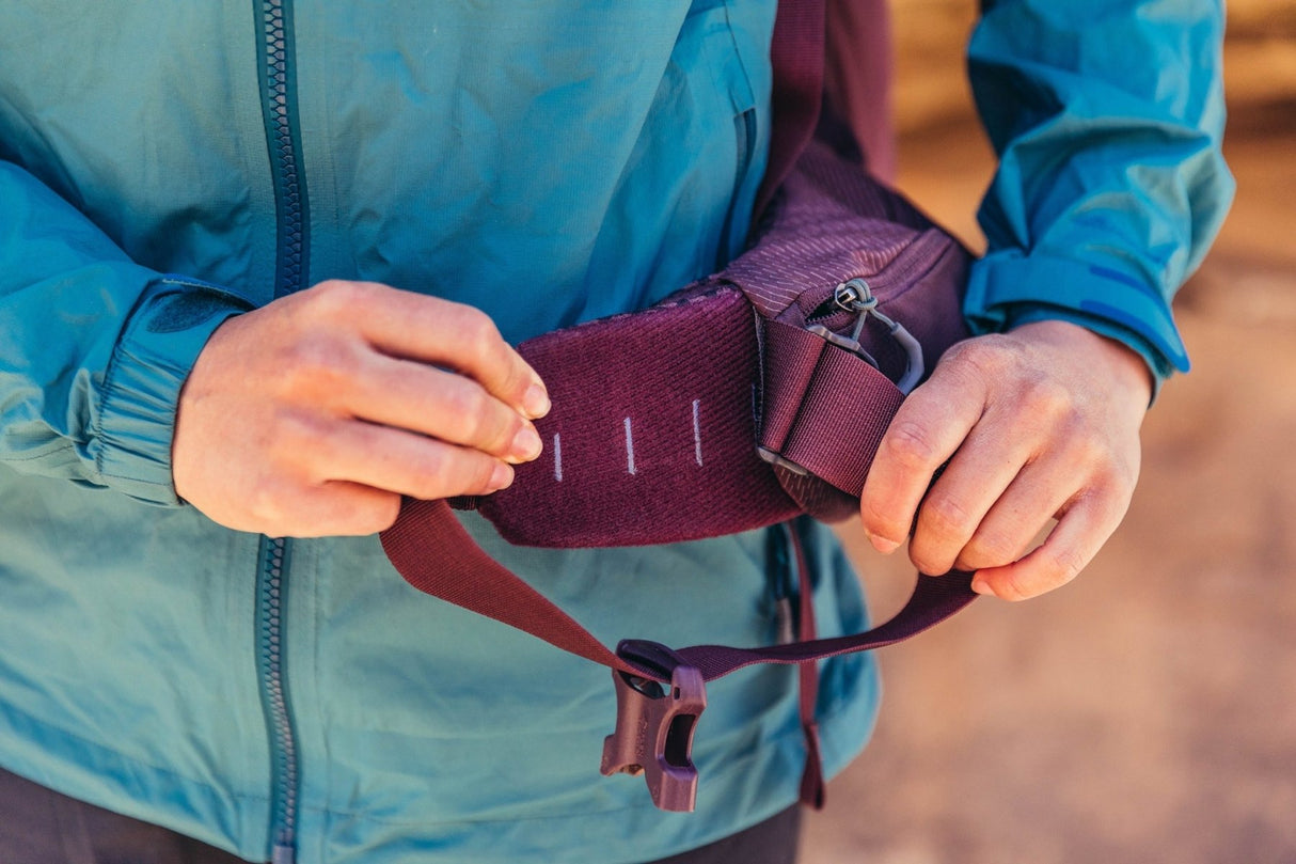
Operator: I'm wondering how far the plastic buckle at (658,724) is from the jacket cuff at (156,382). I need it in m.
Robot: Approx. 0.225 m
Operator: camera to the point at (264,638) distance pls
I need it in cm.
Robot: Approx. 73.4 cm
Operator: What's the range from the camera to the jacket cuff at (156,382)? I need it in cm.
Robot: Approx. 64.2 cm
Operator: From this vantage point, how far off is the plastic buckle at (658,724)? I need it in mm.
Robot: Approx. 671 mm
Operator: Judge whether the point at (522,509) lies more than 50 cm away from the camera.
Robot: Yes
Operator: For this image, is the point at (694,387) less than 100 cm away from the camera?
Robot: Yes
